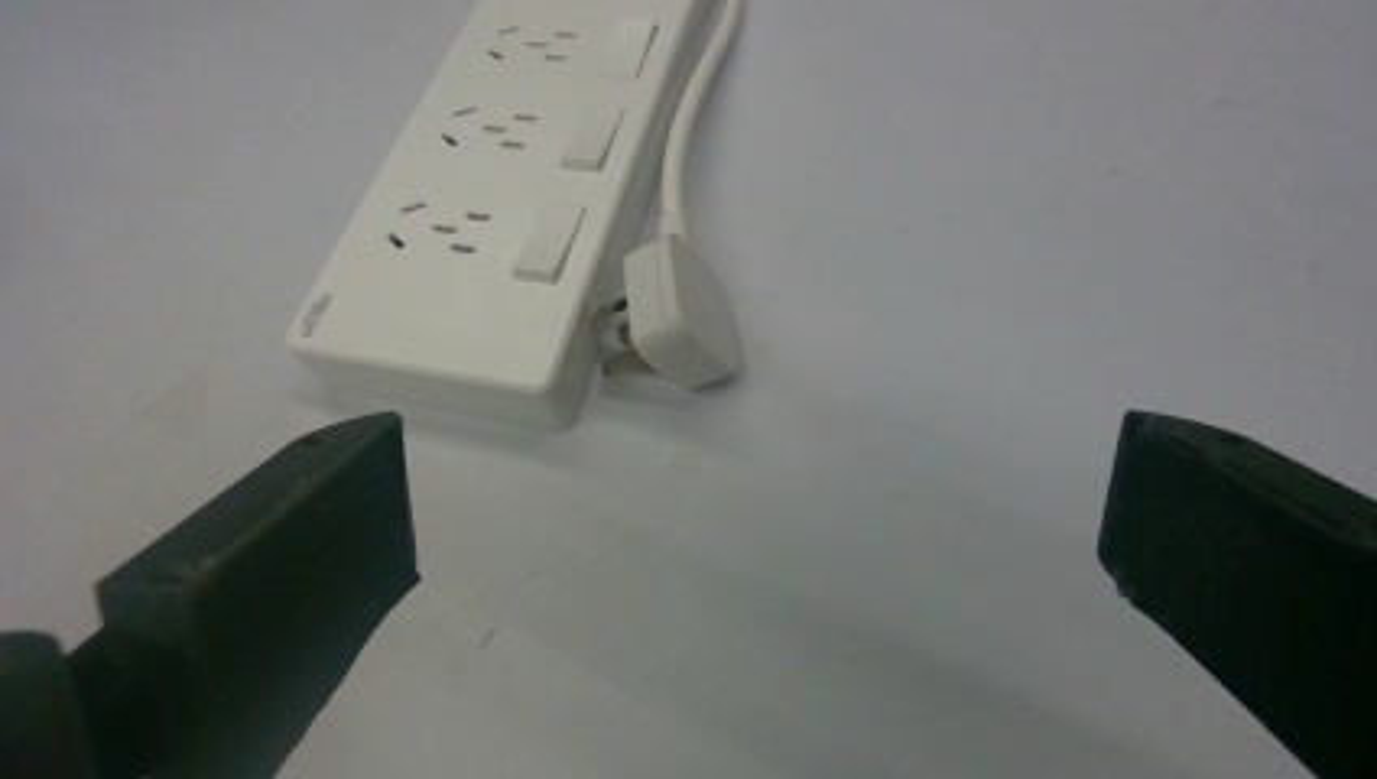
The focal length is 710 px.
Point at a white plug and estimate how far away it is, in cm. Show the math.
Pixel: (680, 339)
Edges: (669, 377), (678, 237)
Span in pixels = sqrt((678 - 669)**2 + (377 - 237)**2) = 140 px
Physical span ~ 3.9 cm
Distance from the camera = focal length * physical span / span in pixels = 710 * 3.9 / 140 = 19.8 cm
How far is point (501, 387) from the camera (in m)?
0.190
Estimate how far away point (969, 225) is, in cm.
22.8
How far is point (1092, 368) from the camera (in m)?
0.200
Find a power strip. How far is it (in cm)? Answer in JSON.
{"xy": [466, 280], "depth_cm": 20.7}
